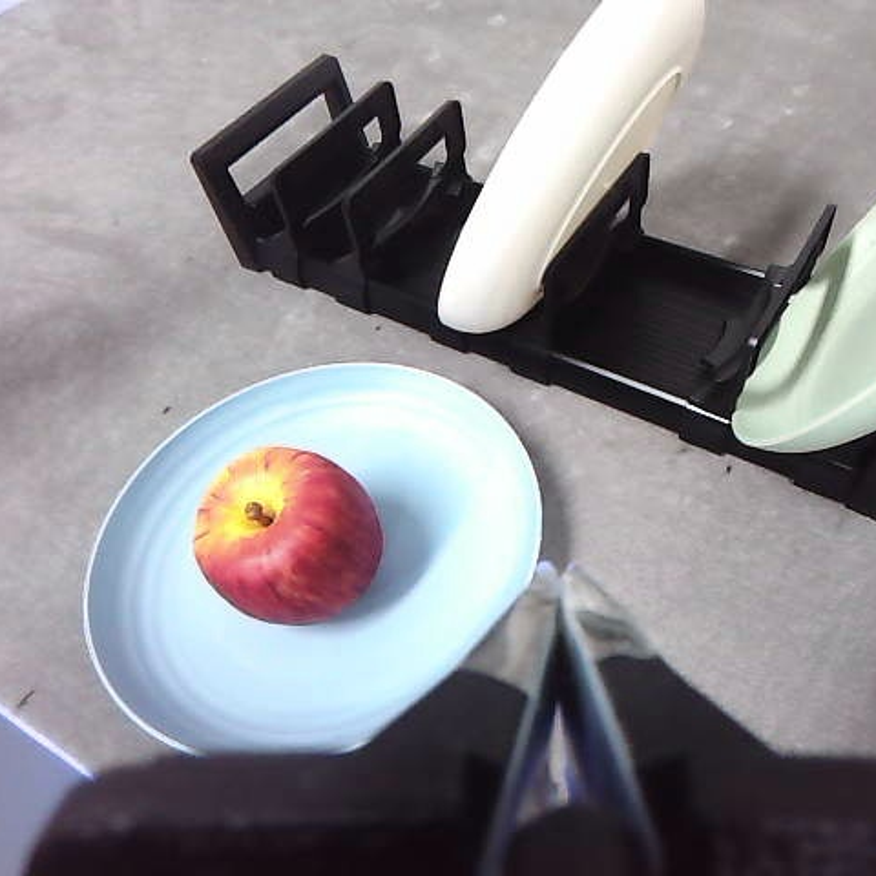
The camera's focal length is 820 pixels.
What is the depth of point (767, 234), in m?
0.502
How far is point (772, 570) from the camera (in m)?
0.369
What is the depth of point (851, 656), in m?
0.343
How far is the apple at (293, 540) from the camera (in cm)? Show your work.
Real size ≈ 7.4 cm
Edges: (210, 485), (365, 588)
Size in the image = √((365 − 210)² + (588 − 485)²) = 186 px
Distance = focal length × real size / size in the image = 820 × 7.4 / 186 = 32.6 cm
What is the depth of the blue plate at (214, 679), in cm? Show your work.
Real size ≈ 19.9 cm
Edges: (122, 708), (490, 408)
Size in the image = √((490 − 122)² + (708 − 408)²) = 475 px
Distance = focal length × real size / size in the image = 820 × 19.9 / 475 = 34.4 cm
